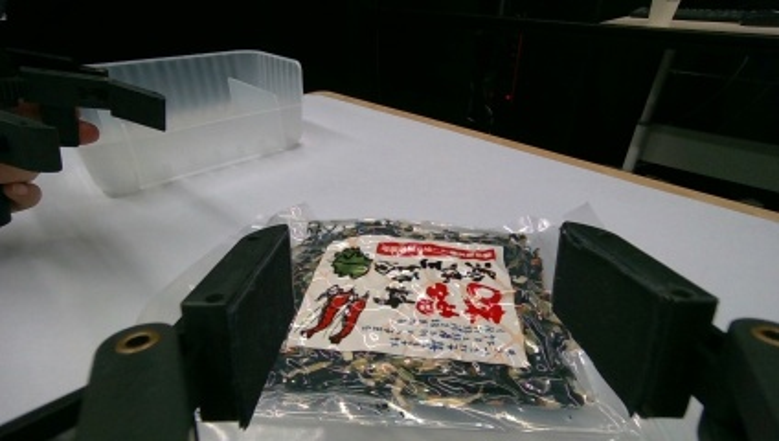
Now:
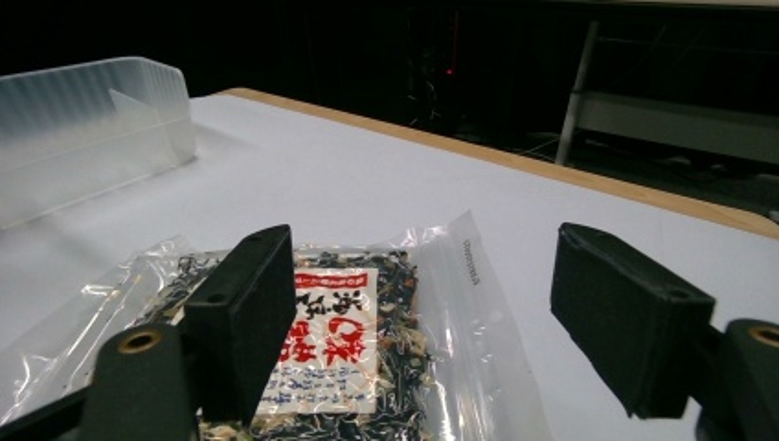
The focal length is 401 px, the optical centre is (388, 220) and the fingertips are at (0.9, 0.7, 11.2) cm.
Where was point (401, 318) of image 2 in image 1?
[535, 291]
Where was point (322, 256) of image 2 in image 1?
[444, 232]
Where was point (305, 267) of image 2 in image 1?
[431, 239]
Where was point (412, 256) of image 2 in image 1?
[531, 240]
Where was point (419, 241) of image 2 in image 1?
[536, 228]
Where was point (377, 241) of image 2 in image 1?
[489, 227]
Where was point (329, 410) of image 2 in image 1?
[483, 360]
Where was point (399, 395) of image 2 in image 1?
[549, 355]
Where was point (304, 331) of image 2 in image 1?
[442, 291]
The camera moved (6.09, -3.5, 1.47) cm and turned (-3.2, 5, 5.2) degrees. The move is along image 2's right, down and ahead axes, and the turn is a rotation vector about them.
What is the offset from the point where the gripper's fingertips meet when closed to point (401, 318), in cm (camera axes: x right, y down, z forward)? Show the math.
Match in image 1: (535, 291)
Lens distortion: small
With the camera's turn undone = (535, 291) rotated by (3.2, -5, -5.2) degrees = (500, 255)
Parallax in x = 500 - 401 = 99 px
Pixels from centre = 500 - 388 = 112 px
Depth = (focal length · move right - pixels from centre · move ahead) / parallax = (401 · 6.09 - 112 · 1.47) / 99 = (2442.09 - 164.64) / 99 = 2277.45 / 99 = 23.0 cm
Right of the camera = (x - centre x) · depth / focal length = (401 - 388) · 23.0 / 401 = 0.7 cm
Down from the camera = (y - centre y) · depth / focal length = (318 - 220) · 23.0 / 401 = 5.6 cm
From the fingertips = (right, down, depth) - fingertips = (0.7, 5.6, 23.0) - (0.9, 0.7, 11.2) = (-0.2, 4.9, 11.8) cm
Would the fingertips close on that exact spot? no
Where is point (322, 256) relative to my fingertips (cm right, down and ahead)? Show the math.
Match in image 1: (444, 232)
Lens distortion: small
With the camera's turn undone = (444, 232) rotated by (3.2, -5, -5.2) degrees = (409, 206)
Parallax in x = 409 - 322 = 87 px
Pixels from centre = 409 - 388 = 21 px
Depth = (focal length · move right - pixels from centre · move ahead) / parallax = (401 · 6.09 - 21 · 1.47) / 87 = (2442.09 - 30.87) / 87 = 2411.22 / 87 = 27.7 cm
Right of the camera = (x - centre x) · depth / focal length = (322 - 388) · 27.7 / 401 = -4.6 cm
Down from the camera = (y - centre y) · depth / focal length = (256 - 220) · 27.7 / 401 = 2.5 cm
From the fingertips = (right, down, depth) - fingertips = (-4.6, 2.5, 27.7) - (0.9, 0.7, 11.2) = (-5.5, 1.8, 16.5) cm
Would the fingertips close on that exact spot? no
